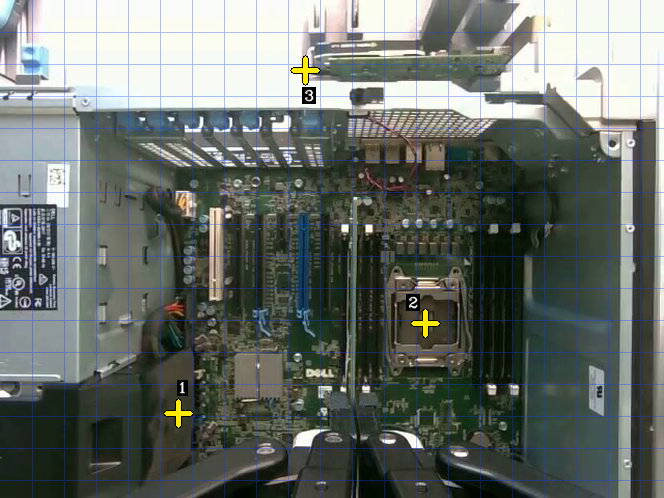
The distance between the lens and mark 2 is 15.1 inches.
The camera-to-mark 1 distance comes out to 13.1 inches.
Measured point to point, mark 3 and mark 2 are 10.8 inches apart.
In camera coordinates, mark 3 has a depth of 15.9 inches.
